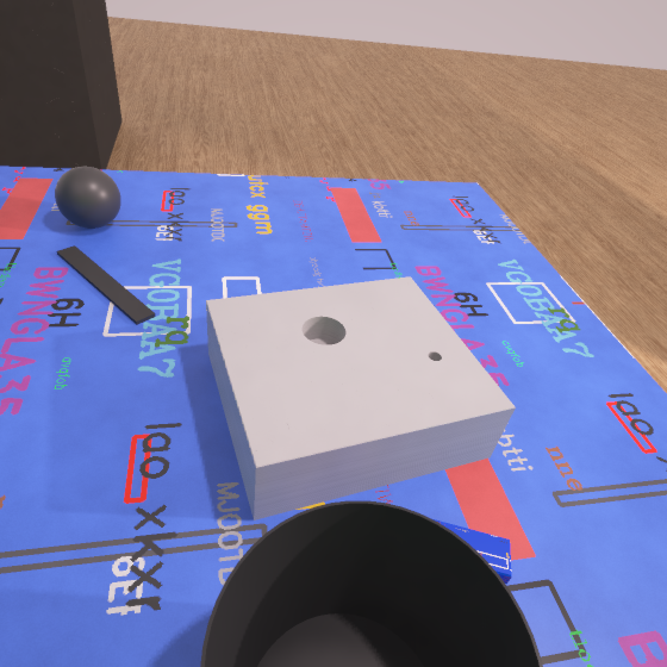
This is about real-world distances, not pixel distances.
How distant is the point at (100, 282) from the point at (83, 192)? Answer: 3.7 inches
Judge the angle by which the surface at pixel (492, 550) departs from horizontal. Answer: 0 deg
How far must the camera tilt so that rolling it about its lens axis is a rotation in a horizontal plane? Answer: 50 deg
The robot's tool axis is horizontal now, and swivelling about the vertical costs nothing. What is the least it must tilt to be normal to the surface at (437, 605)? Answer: 8 deg
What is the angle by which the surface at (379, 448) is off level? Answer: 90 deg
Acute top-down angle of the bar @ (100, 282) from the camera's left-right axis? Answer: 43 deg
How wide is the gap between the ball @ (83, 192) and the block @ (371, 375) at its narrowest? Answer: 7.6 inches
